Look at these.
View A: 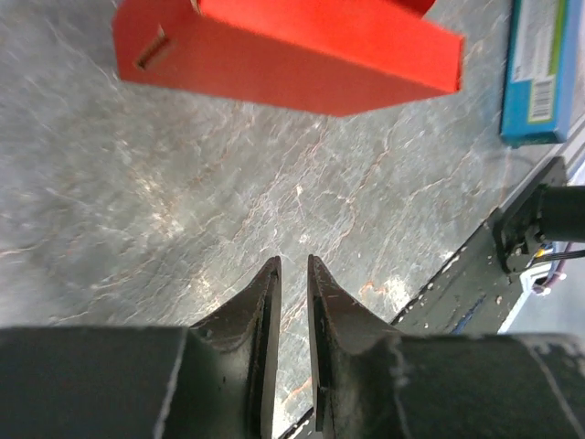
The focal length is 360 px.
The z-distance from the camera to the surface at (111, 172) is 14.7cm.
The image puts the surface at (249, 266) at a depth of 18.9cm.
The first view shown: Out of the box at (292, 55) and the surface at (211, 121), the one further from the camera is the surface at (211, 121).
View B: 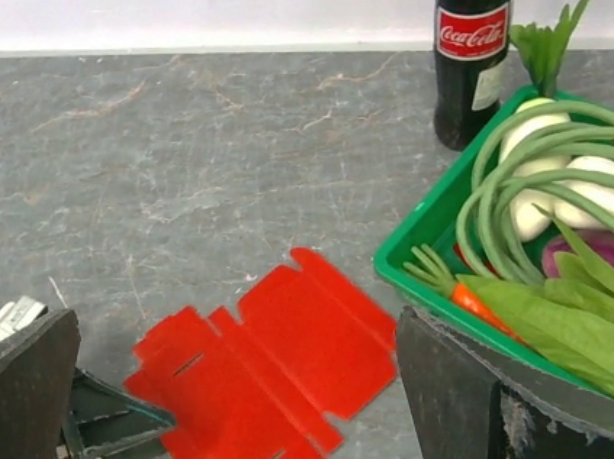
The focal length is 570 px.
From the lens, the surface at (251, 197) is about 62.8cm away.
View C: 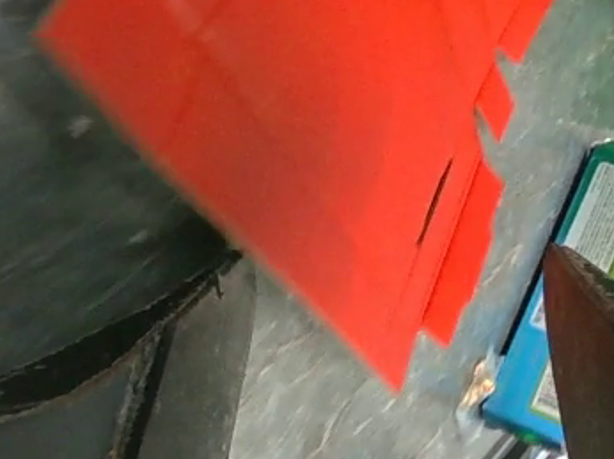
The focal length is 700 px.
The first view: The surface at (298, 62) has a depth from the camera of 12.6cm.
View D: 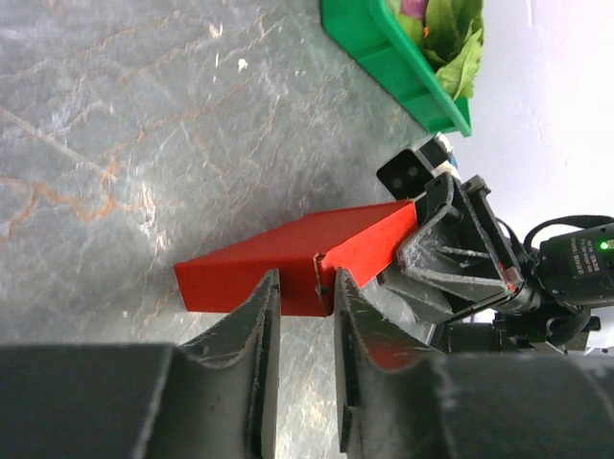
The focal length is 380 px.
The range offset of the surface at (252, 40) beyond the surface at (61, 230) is 10.9cm.
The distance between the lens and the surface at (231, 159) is 22.1cm.
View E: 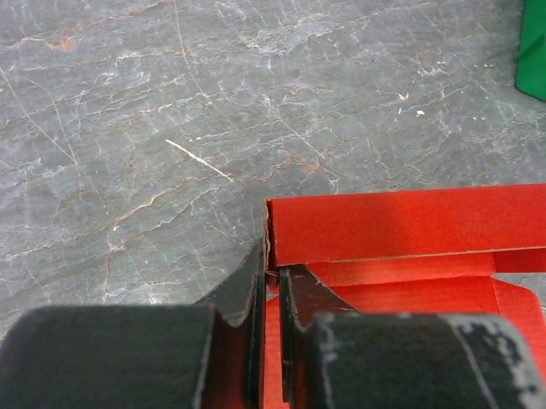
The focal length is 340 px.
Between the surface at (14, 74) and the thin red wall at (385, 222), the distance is 34.0cm.
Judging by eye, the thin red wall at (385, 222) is 11.0cm from the camera.
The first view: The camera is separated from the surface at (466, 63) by 31.9cm.
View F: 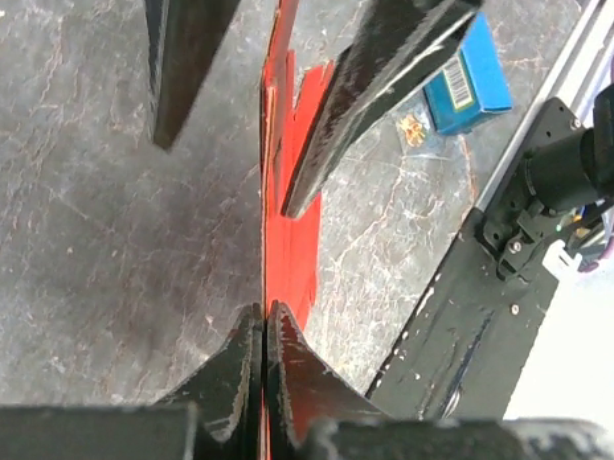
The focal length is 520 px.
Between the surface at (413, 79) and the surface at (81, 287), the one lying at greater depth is the surface at (81, 287).
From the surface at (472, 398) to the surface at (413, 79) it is 31.6cm.
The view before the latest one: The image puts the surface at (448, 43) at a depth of 38.2cm.
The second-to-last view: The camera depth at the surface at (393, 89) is 35.0cm.
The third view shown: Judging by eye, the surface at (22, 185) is 11.1cm from the camera.
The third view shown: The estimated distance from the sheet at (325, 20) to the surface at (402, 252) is 9.4cm.
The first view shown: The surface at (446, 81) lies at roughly 15.6cm from the camera.
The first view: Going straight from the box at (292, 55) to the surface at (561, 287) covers 55.8cm.
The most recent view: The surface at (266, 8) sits 41.1cm from the camera.
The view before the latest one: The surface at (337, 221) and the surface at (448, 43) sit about 37.8cm from each other.
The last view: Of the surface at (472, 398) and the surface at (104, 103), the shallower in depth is the surface at (104, 103).
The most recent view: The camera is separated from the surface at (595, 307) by 51.3cm.
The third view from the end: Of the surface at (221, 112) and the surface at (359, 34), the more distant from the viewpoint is the surface at (359, 34).
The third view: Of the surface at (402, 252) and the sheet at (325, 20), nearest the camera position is the sheet at (325, 20).
